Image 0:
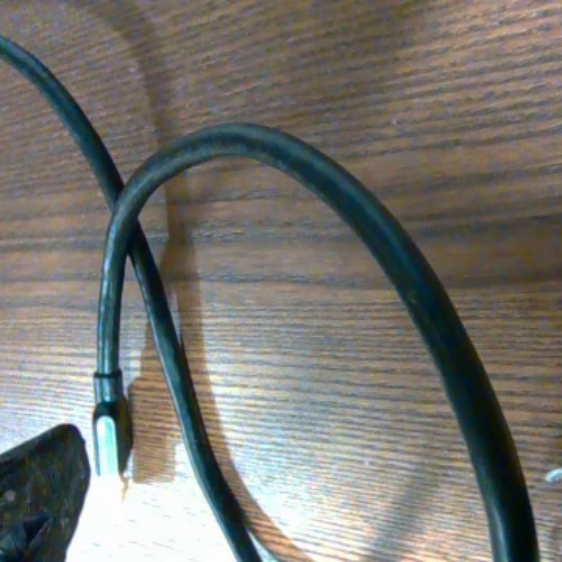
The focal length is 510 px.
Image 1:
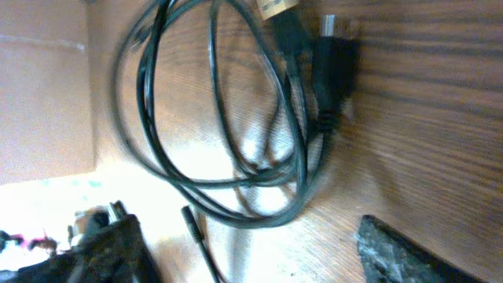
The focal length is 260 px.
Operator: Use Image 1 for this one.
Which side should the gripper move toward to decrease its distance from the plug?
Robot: right
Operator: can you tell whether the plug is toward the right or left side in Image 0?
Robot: left
